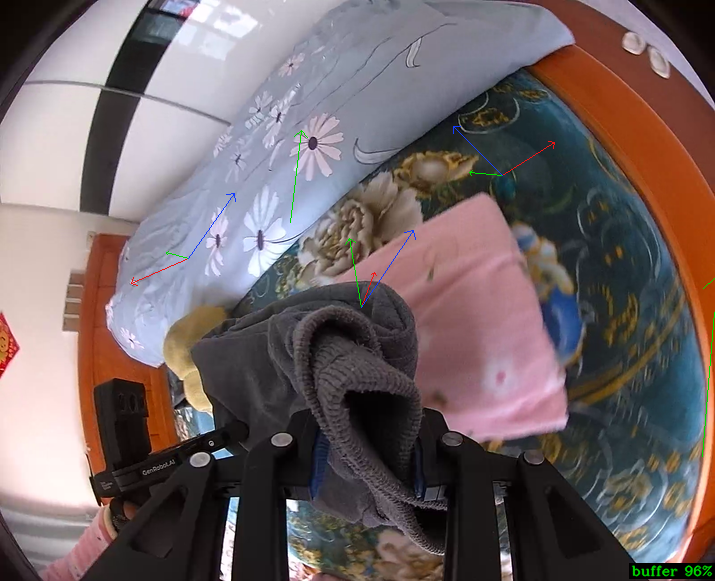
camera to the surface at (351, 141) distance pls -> 38.4 cm
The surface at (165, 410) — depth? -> 116.8 cm
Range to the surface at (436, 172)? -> 32.4 cm
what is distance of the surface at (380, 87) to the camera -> 34.3 cm
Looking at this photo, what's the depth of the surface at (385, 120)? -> 34.7 cm
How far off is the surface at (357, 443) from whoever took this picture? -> 7.9 cm
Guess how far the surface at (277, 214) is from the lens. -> 49.9 cm
